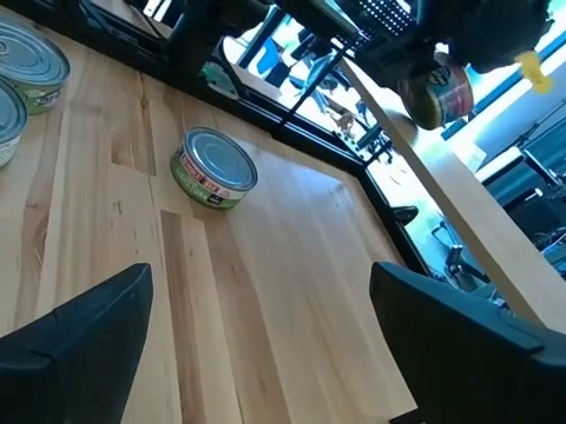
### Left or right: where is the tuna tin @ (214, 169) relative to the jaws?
left

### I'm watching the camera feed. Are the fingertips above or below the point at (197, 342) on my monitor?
above

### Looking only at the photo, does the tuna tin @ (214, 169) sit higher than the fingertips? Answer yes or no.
yes

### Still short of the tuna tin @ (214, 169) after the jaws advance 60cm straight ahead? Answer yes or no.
no

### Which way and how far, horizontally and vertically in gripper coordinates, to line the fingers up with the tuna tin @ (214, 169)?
left by 2.7cm, down by 3.4cm

